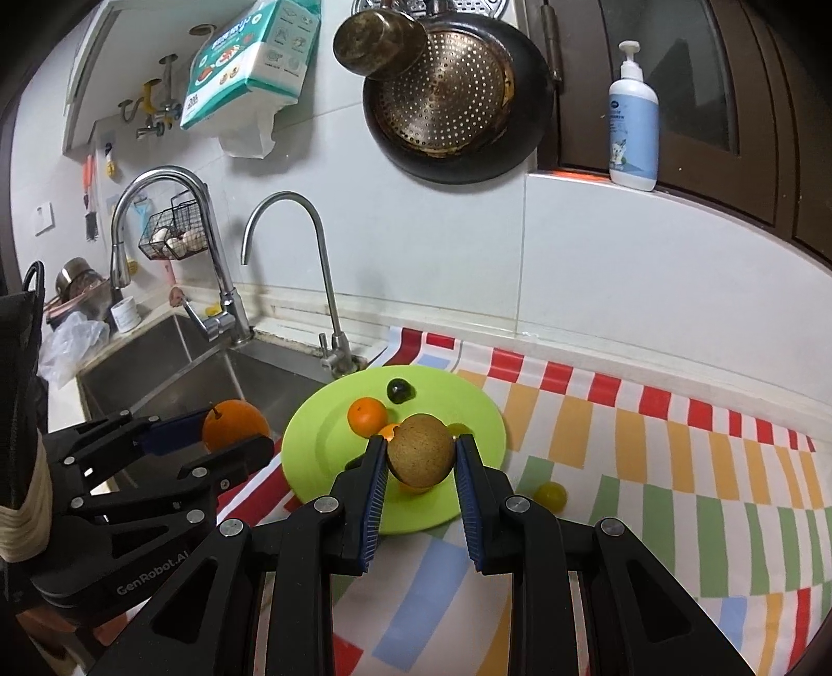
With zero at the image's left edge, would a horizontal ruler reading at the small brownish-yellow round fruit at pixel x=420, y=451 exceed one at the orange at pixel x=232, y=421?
yes

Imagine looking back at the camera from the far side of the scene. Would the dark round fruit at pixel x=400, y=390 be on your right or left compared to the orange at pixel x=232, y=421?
left

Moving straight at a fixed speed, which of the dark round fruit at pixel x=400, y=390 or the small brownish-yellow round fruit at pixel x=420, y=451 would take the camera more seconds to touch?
the dark round fruit

